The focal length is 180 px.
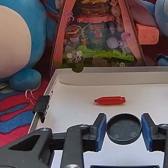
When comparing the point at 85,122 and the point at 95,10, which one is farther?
the point at 95,10

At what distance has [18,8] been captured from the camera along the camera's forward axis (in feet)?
0.81

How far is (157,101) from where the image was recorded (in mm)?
256

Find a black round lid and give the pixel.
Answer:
(123, 129)

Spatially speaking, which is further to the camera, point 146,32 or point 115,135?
point 146,32

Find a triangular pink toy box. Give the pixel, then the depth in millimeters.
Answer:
(97,15), 280 millimeters

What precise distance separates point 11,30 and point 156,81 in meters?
0.25

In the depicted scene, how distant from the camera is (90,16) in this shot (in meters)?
0.28

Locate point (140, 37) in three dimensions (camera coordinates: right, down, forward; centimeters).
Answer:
(10.2, -8.7, 30.6)

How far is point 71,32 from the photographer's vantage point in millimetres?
300

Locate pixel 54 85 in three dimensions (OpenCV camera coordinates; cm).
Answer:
(-4.8, 0.3, 28.9)

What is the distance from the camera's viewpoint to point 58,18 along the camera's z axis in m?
0.30

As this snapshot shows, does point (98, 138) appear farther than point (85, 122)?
No

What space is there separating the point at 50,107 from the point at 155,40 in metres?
0.22

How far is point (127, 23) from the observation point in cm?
26.9

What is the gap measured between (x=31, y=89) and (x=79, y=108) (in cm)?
10.6

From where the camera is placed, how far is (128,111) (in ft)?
0.80

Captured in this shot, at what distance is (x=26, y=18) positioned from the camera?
26.0cm
